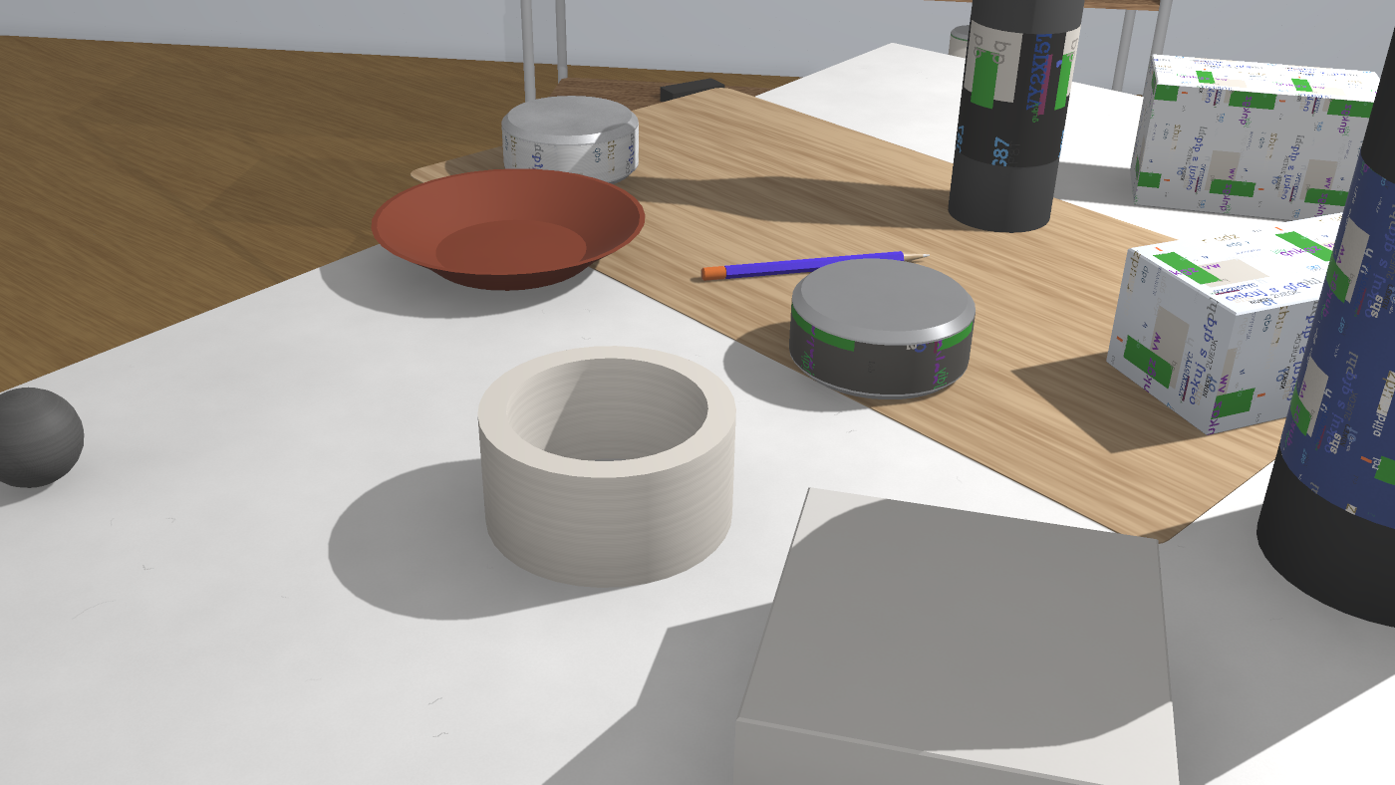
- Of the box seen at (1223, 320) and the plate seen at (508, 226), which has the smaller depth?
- Of the plate seen at (508, 226) and the box seen at (1223, 320), the one nearer the lens is the box.
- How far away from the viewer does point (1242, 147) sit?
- Point (1242, 147) is at a depth of 78.8 centimetres.
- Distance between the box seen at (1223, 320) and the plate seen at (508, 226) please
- The Euclidean distance from the box seen at (1223, 320) to the plate seen at (508, 226) measures 38.8 centimetres.
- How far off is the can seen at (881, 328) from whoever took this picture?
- The depth of the can seen at (881, 328) is 59.5 centimetres.
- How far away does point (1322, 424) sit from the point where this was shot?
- The camera sees point (1322, 424) at a depth of 47.2 centimetres.
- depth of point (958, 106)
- Along the camera's viewing axis, point (958, 106) is 98.1 centimetres out.
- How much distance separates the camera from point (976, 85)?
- As far as I can tell, point (976, 85) is 74.9 centimetres from the camera.
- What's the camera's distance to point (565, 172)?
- The depth of point (565, 172) is 78.6 centimetres.
